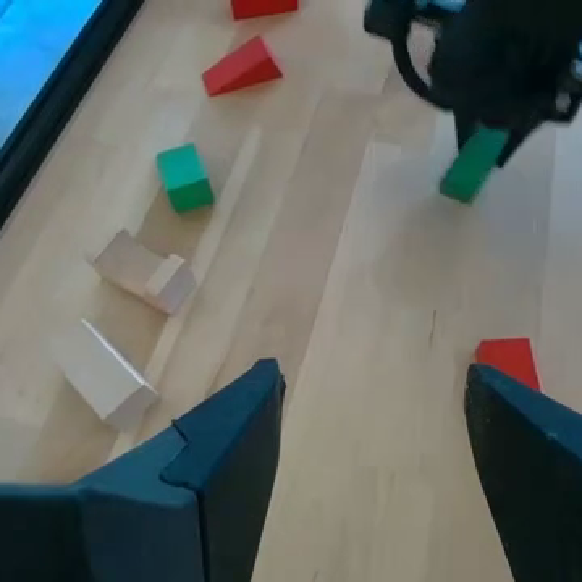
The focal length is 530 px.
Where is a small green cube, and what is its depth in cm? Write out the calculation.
Pixel: (181, 168)
Edges: (165, 185), (206, 171)
Apparent size = sqrt((206 - 165)**2 + (185 - 171)**2) = 43 px
Real size ~ 3.1 cm
Depth = focal length * real size / apparent size = 530 * 3.1 / 43 = 38.2 cm
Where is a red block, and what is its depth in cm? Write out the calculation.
Pixel: (246, 67)
Edges: (208, 90), (270, 55)
Apparent size = sqrt((270 - 208)**2 + (90 - 55)**2) = 71 px
Real size ~ 6.0 cm
Depth = focal length * real size / apparent size = 530 * 6.0 / 71 = 44.8 cm
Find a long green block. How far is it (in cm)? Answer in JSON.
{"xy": [472, 167], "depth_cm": 35.2}
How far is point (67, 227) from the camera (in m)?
0.382
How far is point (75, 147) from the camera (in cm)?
41.8
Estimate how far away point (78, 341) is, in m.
0.308
